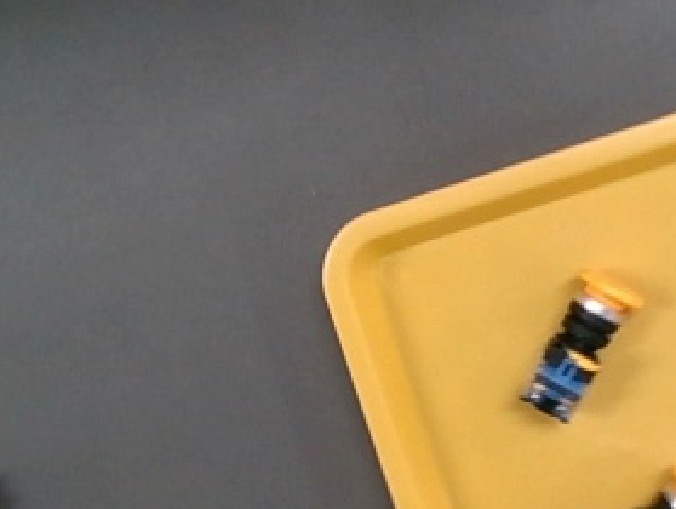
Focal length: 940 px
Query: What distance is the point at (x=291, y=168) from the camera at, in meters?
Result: 0.55
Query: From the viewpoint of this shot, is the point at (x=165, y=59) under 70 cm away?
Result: Yes.
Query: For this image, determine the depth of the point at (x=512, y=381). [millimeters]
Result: 526
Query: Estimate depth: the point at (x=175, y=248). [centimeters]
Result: 57
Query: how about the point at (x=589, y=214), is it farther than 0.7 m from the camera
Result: No.
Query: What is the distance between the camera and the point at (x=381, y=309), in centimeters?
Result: 54
